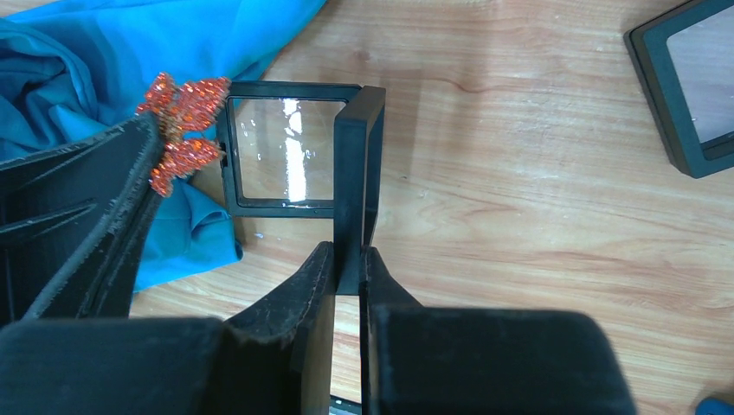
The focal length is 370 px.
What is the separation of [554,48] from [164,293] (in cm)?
33.2

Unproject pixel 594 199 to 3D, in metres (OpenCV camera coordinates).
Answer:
(0.121, -0.003, 0.192)

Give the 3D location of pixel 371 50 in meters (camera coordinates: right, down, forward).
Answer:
(0.004, -0.082, 0.196)

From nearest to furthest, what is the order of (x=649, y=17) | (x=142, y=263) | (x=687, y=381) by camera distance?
1. (x=649, y=17)
2. (x=687, y=381)
3. (x=142, y=263)

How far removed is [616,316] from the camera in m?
0.21

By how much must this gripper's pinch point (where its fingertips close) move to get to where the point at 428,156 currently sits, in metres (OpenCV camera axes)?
(0.042, -0.046, 0.059)

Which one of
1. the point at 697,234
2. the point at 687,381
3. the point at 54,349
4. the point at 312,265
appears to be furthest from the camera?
the point at 687,381

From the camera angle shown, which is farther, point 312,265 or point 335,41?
point 335,41

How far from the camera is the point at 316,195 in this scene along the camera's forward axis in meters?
0.20

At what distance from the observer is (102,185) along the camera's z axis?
130 mm

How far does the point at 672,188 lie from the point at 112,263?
0.815ft

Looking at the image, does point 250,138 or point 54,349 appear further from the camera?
point 250,138

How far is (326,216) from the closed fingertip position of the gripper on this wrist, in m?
0.05

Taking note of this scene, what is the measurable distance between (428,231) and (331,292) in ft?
0.37

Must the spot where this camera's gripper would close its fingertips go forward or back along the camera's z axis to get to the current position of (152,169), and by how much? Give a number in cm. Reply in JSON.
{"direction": "back", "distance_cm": 2.0}

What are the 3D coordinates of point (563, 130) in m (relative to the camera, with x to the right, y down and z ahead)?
(0.100, -0.038, 0.185)

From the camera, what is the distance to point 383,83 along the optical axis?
20.0 cm

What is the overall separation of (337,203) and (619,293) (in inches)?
7.07

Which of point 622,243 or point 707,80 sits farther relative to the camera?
point 622,243

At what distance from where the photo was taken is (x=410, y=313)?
0.04m

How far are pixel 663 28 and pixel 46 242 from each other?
0.25m

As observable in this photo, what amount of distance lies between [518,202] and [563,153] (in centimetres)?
3.4

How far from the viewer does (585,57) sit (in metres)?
0.17

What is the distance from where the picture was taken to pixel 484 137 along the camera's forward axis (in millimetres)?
196

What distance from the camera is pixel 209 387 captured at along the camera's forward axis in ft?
0.13

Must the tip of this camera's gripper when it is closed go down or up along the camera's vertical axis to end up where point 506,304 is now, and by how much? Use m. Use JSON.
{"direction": "down", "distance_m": 0.044}

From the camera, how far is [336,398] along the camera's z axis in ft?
1.00
